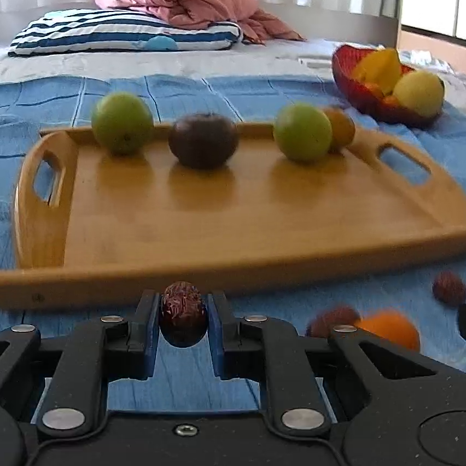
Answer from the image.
**Question:** Find the true width of the dark plum.
A: 32 mm
B: 64 mm
C: 128 mm
**Answer:** B

**Question:** Which of the dark red date and the wooden tray is at the greater distance from the camera?
A: the wooden tray
B: the dark red date
**Answer:** A

**Question:** Of the two, the pink quilt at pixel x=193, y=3 and the dark plum, which one is farther back?
A: the pink quilt
B: the dark plum
**Answer:** A

